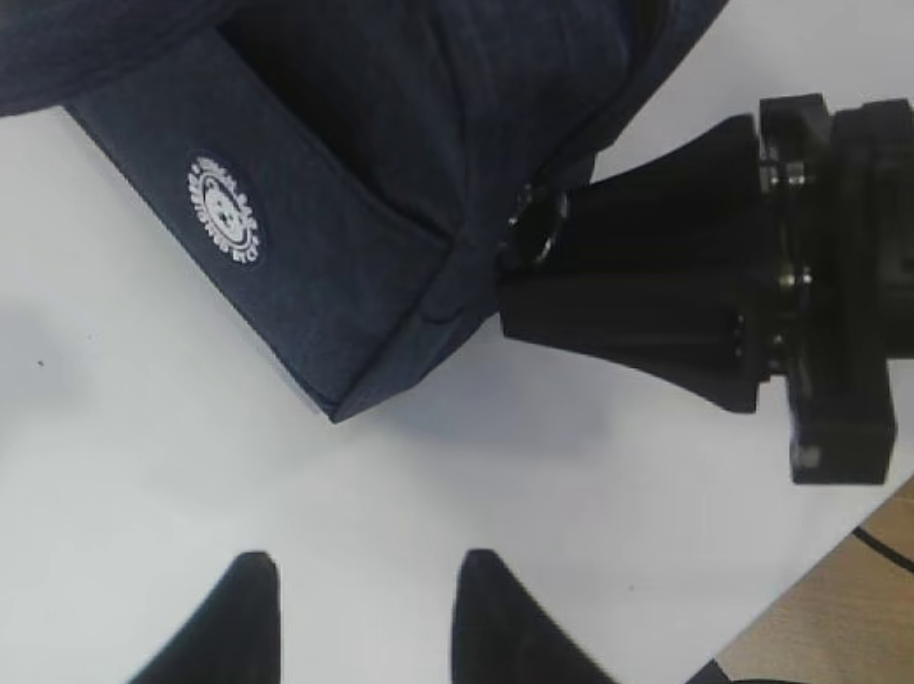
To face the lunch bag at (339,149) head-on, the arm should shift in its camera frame up.
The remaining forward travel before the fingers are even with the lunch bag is 10cm.
